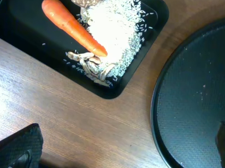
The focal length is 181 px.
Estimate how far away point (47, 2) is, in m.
0.285
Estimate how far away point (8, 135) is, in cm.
34.1
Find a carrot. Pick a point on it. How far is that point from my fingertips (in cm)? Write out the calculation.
Where the fingertips would meet: at (129, 132), depth ≈ 9.5 cm
Carrot: at (72, 26), depth ≈ 29.6 cm
Ahead = object depth - fingertip depth = 29.6 - 9.5 = 20.1 cm
Right of the fingertips ≈ -9.5 cm
Down from the fingertips ≈ -10.4 cm
Total distance = sqrt(ahead^2 + right^2 + down^2) = sqrt(20.1^2 + (-9.5)^2 + (-10.4)^2) = 24.5 cm
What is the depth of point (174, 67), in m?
0.339
